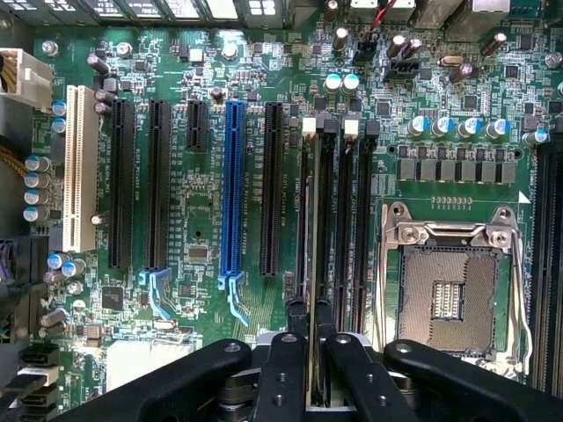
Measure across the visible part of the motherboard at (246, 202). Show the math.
Actual span ≈ 27.3 cm
Endpoints: (26, 217), (536, 184)
Span in pixels = √((536 - 26)² + (217 - 184)²) = 511 px
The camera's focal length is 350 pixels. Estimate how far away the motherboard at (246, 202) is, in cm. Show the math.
Distance from the camera = focal length · actual span / span in pixels = 350 · 27.3 / 511 = 18.7 cm
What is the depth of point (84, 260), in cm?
19.3
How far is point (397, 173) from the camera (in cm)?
18.4
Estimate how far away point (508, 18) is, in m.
0.181
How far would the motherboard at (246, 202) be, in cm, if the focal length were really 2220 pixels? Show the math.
Distance from the camera = focal length · actual span / span in pixels = 2220 · 27.3 / 511 = 118.6 cm
